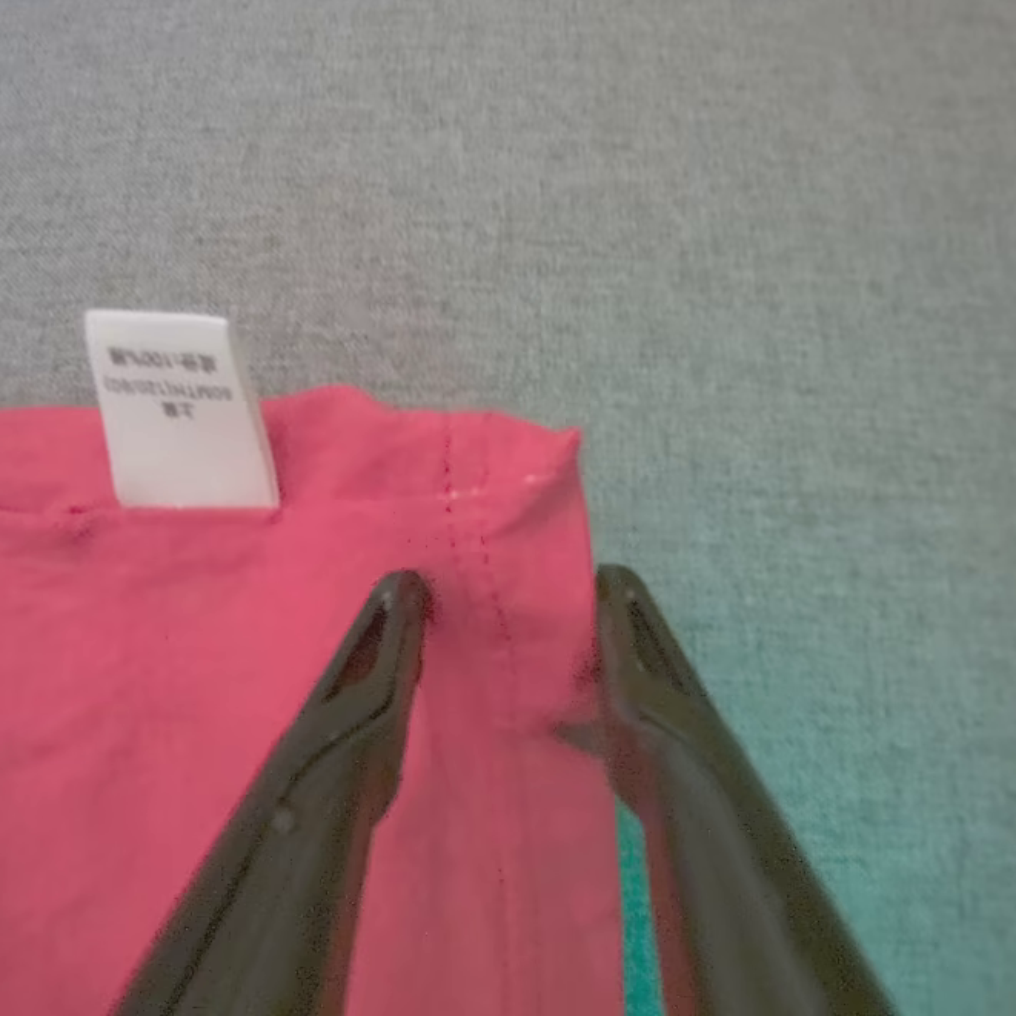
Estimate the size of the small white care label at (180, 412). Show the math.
Real span ≈ 2.9 cm
Endpoints: (162, 314), (199, 506)
Apparent span = √((199 − 162)² + (506 − 314)²) = 196 px
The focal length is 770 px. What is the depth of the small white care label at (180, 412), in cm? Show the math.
Distance from the camera = focal length × real span ÷ apparent span = 770 × 2.9 ÷ 196 = 11.4 cm
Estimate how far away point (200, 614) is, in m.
0.12
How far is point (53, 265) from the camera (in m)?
0.15
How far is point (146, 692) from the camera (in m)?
0.11
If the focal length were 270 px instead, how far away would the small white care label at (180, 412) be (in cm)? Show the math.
Distance from the camera = focal length × real span ÷ apparent span = 270 × 2.9 ÷ 196 = 4.0 cm
